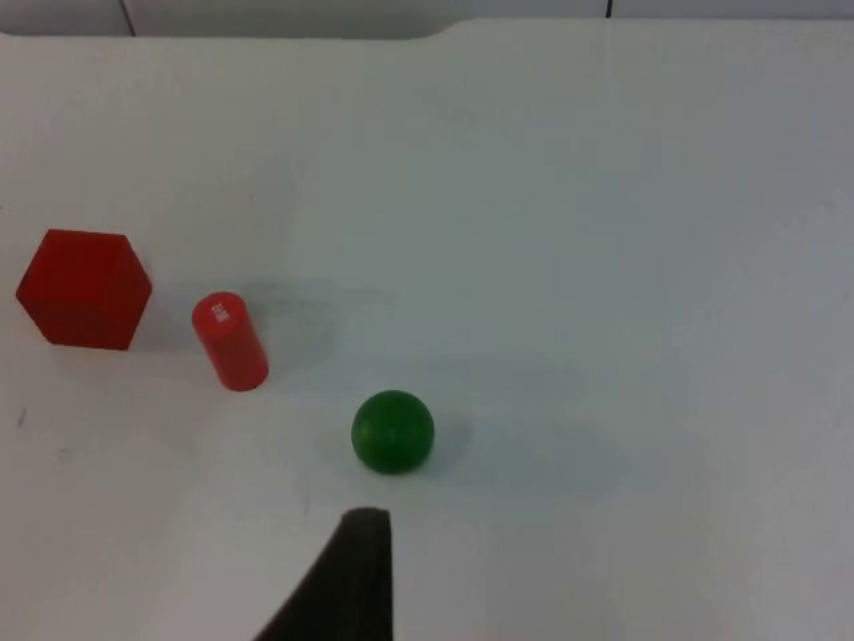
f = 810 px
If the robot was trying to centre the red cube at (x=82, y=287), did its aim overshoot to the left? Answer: No
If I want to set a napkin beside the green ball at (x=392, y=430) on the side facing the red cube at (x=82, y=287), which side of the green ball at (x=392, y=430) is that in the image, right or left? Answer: Left
